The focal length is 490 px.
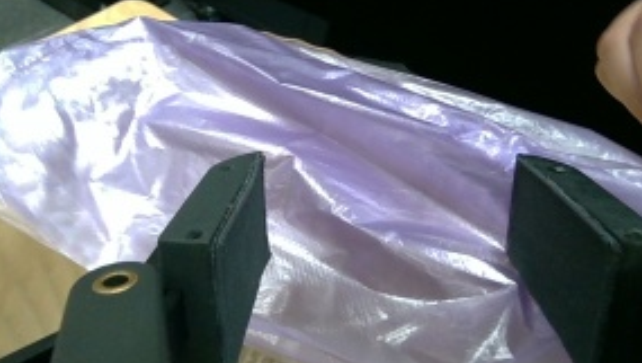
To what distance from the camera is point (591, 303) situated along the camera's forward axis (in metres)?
0.071

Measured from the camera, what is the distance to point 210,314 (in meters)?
0.073

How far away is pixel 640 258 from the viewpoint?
64 mm

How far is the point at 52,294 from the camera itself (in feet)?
1.194

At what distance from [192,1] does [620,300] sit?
5.898 feet

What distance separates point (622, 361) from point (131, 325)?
6.9cm

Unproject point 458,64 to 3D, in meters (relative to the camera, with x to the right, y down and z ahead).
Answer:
(0.328, -0.279, 1.140)

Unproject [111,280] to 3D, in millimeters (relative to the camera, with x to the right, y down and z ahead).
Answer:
(-29, 14, 71)

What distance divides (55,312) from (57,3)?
4.812 ft

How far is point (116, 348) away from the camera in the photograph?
5.8cm

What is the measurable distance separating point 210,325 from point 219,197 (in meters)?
0.021

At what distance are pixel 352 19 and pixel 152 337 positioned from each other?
1305 mm

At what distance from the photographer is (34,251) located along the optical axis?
1.243 feet

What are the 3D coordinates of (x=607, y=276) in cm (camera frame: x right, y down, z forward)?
(4.0, 1.3, 6.7)

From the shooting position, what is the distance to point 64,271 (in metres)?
0.375

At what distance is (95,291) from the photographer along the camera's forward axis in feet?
0.223

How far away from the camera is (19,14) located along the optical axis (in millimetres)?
1473
